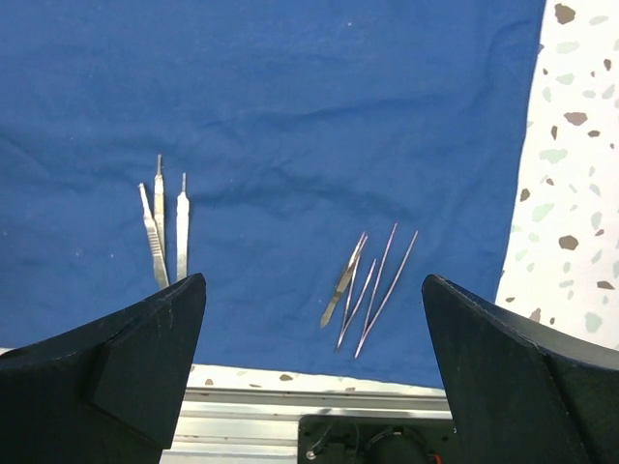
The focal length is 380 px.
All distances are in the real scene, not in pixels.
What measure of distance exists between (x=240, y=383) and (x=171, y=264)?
0.140m

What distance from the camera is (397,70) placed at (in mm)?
325

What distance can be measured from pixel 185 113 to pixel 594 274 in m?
0.411

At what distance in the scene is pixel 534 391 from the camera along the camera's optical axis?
74mm

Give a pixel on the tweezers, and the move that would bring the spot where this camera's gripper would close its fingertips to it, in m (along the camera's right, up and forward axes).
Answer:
(373,291), offset (0.055, -0.033, 0.210)

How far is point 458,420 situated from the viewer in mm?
113

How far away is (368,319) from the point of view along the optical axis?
1.199 feet

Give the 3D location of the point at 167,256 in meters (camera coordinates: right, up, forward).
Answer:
(-0.140, -0.017, 0.356)

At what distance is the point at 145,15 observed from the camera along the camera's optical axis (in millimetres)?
317

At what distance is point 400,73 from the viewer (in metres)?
0.325

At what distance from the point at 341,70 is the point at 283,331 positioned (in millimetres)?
245

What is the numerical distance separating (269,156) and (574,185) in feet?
0.925

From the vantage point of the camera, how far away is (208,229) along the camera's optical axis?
13.80 inches

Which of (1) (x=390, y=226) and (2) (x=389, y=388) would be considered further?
(2) (x=389, y=388)

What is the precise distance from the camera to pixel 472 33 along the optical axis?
320 mm

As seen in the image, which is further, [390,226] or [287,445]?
[287,445]

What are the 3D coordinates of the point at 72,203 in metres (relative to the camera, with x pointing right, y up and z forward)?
(-0.225, 0.032, 0.346)

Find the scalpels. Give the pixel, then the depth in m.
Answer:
(160,204), 0.345 m

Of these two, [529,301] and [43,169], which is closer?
[43,169]
